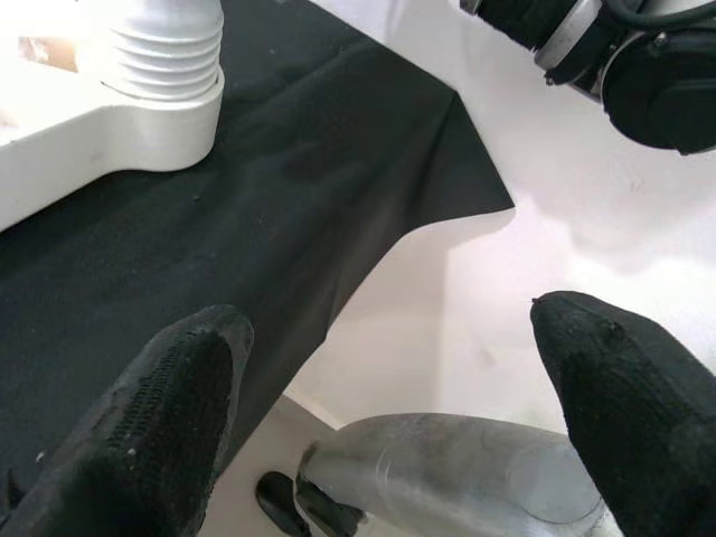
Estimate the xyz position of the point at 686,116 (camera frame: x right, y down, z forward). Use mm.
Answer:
(149, -70, 208)

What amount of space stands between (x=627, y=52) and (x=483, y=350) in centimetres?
41.9

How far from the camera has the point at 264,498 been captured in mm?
801

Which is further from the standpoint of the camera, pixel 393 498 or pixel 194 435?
pixel 393 498

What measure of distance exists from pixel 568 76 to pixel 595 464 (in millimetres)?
221

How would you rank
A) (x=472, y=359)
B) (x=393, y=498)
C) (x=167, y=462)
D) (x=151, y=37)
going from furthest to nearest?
(x=472, y=359), (x=393, y=498), (x=151, y=37), (x=167, y=462)

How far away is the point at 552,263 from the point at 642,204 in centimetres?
10.4

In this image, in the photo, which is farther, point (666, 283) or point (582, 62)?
point (666, 283)

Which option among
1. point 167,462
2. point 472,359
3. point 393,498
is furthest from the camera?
point 472,359

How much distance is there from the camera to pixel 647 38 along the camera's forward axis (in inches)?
7.96

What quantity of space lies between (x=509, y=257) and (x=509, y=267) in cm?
1.3

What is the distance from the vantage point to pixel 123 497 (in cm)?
5.8

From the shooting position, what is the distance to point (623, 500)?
0.228 ft

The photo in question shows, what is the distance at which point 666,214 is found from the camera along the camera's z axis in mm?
373

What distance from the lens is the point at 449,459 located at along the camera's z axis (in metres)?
0.321

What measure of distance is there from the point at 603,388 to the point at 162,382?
2.79 inches

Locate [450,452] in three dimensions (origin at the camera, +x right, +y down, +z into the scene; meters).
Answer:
(0.062, 0.131, 0.324)

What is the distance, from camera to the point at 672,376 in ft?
0.215

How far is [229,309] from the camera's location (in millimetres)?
96

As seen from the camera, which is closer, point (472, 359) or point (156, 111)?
point (156, 111)

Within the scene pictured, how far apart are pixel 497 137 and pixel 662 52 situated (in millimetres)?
213

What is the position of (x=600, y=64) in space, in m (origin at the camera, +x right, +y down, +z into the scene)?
(0.120, -0.104, 0.228)

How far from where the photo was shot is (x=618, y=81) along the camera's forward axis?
8.52 inches
